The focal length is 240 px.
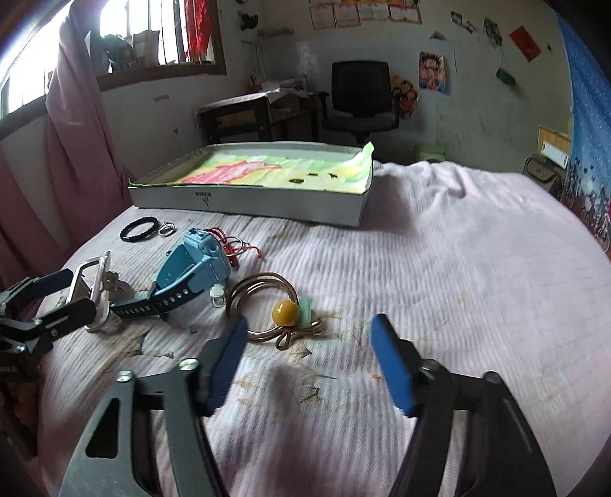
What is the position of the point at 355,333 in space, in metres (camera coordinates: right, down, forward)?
(0.030, 0.047, 0.140)

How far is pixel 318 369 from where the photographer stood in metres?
0.12

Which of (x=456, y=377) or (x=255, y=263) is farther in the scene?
(x=255, y=263)

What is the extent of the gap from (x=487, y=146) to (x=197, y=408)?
253.1 centimetres

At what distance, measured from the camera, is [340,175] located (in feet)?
1.17

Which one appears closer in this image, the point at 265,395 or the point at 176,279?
the point at 265,395

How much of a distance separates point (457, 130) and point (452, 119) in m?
0.12

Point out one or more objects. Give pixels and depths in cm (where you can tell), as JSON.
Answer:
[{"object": "yellow bead", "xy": [285, 312], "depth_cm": 13.9}, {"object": "bedspread", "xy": [458, 268], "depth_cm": 19.0}, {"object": "grey box", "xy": [248, 203], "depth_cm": 24.8}, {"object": "pink curtain", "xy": [73, 134]}, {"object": "desk", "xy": [244, 115], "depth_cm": 94.1}]

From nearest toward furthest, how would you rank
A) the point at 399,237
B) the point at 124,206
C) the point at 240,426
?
the point at 240,426 → the point at 399,237 → the point at 124,206

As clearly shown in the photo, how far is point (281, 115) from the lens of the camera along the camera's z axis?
3.663 feet

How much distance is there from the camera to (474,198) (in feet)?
1.10

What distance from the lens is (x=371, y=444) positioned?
0.256ft

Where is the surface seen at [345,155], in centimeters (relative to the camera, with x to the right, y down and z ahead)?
(7.3, -19.9, 42.0)

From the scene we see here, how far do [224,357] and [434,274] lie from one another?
0.594 ft

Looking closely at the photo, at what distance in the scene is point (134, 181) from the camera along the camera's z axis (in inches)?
26.30

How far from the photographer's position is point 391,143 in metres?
1.84

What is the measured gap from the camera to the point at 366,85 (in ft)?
4.54

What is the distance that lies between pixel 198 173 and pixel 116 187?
43.2cm
